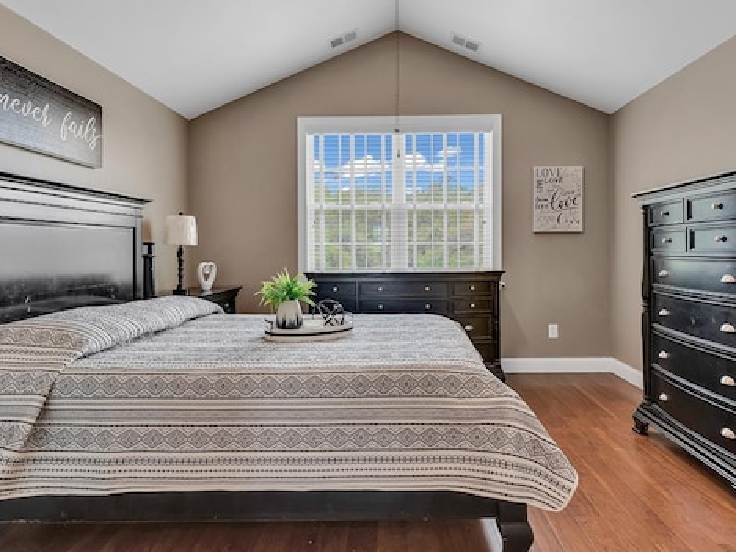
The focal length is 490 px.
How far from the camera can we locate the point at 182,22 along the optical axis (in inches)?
123

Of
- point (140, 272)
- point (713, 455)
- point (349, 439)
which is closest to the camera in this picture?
point (349, 439)

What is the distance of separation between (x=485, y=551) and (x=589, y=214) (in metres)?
3.46

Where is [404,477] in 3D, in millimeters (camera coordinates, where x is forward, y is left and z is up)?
(1772, -131, -713)

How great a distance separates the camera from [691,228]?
2480 mm

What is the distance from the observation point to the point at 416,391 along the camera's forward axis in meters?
1.80

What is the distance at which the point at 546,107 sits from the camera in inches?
175

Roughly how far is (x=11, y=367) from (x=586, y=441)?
2.92 m

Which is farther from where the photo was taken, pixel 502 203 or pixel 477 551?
pixel 502 203

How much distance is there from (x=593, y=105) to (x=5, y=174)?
14.5 feet

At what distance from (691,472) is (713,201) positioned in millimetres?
1403

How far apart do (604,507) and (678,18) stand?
2789mm

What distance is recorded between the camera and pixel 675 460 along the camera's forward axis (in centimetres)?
268

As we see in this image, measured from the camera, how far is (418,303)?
13.4 feet

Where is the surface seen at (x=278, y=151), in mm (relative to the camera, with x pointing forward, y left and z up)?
(4624, 840, 1186)

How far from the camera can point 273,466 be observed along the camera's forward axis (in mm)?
1797

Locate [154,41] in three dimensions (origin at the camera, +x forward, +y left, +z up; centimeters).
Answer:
(323, 140, 155)

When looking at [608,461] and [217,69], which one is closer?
[608,461]

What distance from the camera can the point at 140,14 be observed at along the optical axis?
291 centimetres

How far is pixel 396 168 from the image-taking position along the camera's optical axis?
4.63m

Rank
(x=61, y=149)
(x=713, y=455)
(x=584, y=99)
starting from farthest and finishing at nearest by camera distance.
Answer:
(x=584, y=99)
(x=61, y=149)
(x=713, y=455)

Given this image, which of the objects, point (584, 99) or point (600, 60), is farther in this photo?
point (584, 99)

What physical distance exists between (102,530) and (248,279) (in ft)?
9.08
